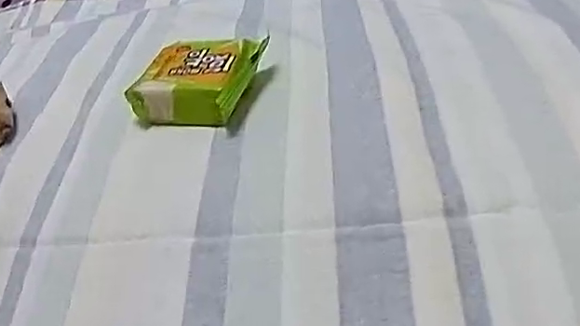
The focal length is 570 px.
> The green packet located at <199, 79> would end up on which side, right or left, if the picture were turned through 360°?
left
> If the robot turns its camera a little to the right, does the green packet located at <199, 79> move toward the middle of the view?
no
